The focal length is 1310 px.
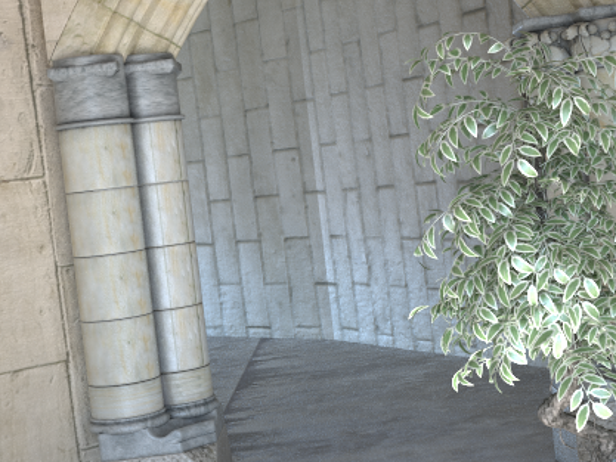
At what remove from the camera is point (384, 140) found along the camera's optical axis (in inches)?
342

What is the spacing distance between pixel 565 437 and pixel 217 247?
19.6 ft

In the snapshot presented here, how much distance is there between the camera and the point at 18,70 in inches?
188

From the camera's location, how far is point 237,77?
10.2m

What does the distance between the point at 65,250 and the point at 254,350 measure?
15.9 feet

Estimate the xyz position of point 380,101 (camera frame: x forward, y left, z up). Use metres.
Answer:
(8.66, -0.48, 0.87)

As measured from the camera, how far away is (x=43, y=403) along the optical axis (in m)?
4.80

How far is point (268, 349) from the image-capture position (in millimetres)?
9613

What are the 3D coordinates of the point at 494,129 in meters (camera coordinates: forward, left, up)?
(3.63, -0.52, 0.28)

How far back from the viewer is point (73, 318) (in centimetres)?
489

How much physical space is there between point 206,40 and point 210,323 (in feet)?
7.61

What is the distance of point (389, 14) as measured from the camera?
8422 millimetres

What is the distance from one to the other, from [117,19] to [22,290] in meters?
1.03

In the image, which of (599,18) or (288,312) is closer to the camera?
(599,18)

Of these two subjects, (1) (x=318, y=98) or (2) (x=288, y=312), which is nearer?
(1) (x=318, y=98)

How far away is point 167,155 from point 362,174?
4.27 m

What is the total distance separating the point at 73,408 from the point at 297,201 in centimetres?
507

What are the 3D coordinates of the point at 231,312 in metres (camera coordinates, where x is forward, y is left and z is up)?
(10.60, 0.62, -0.65)

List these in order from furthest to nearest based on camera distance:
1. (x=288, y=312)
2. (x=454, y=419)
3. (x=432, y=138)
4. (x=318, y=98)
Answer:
(x=288, y=312) > (x=318, y=98) > (x=454, y=419) > (x=432, y=138)

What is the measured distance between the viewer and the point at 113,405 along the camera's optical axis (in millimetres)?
4699

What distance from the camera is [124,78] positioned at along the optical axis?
475 cm

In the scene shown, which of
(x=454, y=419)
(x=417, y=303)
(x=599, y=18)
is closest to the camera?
(x=599, y=18)

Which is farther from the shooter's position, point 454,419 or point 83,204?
point 454,419
